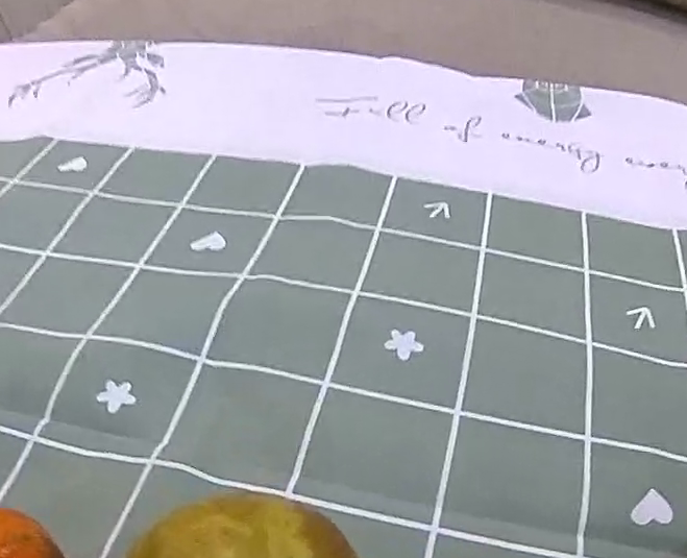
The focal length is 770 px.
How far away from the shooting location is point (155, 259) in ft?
1.10

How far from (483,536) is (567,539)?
0.091ft

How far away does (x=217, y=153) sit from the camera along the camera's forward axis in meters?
0.41

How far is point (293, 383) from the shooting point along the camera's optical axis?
27.8cm

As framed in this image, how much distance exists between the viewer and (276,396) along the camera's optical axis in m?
0.27

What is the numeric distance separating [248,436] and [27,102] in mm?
316

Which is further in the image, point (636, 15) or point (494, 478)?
point (636, 15)

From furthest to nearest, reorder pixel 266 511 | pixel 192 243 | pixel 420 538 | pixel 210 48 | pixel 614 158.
1. pixel 210 48
2. pixel 614 158
3. pixel 192 243
4. pixel 420 538
5. pixel 266 511

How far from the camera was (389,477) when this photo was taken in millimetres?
247

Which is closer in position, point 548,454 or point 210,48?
point 548,454

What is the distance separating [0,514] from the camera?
19.4cm

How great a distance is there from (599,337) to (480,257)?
0.07 metres

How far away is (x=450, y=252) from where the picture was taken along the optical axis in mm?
342

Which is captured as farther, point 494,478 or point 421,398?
point 421,398

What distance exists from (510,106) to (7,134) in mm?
298

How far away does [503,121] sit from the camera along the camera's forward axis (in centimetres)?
44.3

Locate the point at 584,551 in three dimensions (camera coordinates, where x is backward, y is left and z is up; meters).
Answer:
(-0.226, -0.078, -0.081)

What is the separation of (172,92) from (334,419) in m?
0.28

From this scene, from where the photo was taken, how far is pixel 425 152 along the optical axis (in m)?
0.41

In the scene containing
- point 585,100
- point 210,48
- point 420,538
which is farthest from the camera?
point 210,48

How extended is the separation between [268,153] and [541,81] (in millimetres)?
201

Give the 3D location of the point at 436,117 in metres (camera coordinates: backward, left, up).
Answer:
(-0.441, -0.054, 0.093)

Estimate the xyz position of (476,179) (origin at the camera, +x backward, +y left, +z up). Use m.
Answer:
(-0.391, -0.068, 0.051)
